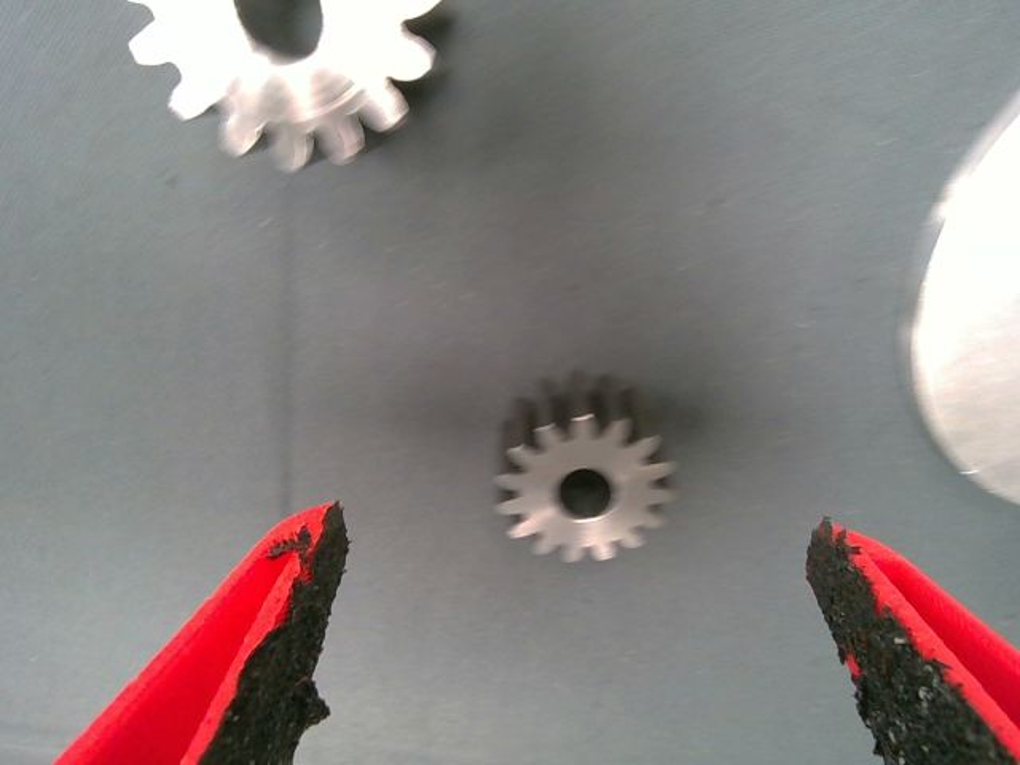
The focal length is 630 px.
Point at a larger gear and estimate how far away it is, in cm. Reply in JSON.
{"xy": [192, 40], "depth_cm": 10.3}
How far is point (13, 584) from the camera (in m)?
0.202
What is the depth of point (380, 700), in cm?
22.6
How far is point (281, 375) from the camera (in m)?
0.165
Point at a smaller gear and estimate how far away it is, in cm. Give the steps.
Location: (584, 488)
Edges: (576, 560), (595, 381)
Size in the image = √((595 - 576)² + (560 - 381)²) = 180 px
Actual size ≈ 4.7 cm
Depth = focal length × actual size / size in the image = 630 × 4.7 / 180 = 16.4 cm
